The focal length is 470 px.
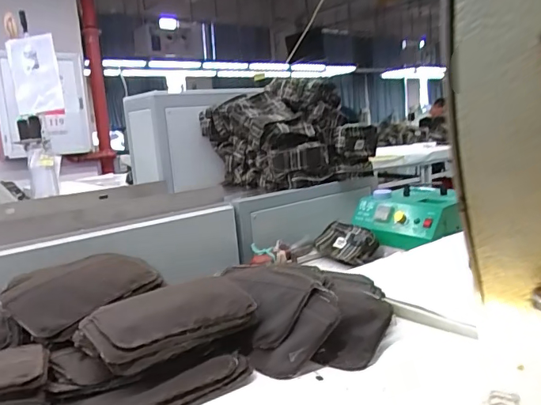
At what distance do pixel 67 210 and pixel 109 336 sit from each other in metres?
0.862

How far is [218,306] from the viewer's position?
607mm

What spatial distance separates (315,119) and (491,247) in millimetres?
1719

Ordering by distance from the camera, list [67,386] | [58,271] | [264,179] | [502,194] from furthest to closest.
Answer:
1. [264,179]
2. [58,271]
3. [67,386]
4. [502,194]

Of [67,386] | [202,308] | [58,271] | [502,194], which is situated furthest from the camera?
[58,271]

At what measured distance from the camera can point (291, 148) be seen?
1651 mm

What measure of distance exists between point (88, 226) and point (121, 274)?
58.7 centimetres

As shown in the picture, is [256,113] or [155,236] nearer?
[155,236]

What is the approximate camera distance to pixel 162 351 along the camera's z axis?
542mm

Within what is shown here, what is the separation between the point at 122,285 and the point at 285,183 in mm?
976

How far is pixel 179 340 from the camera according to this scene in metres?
0.556

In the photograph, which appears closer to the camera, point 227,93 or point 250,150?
point 250,150

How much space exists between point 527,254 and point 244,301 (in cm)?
55.2

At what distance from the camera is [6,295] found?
0.660 metres

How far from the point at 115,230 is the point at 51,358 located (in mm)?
656

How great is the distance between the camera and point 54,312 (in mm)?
634

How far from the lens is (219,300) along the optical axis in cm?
61.5

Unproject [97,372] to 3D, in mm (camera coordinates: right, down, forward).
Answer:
(-193, 190, 532)

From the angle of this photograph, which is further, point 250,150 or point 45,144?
point 45,144

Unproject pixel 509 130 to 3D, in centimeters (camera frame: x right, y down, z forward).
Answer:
(4.6, -1.4, 9.1)

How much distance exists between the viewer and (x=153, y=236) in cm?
126.7

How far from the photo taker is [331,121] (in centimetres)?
186.1

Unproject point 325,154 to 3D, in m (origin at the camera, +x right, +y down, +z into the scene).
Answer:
(0.188, -0.164, 1.626)
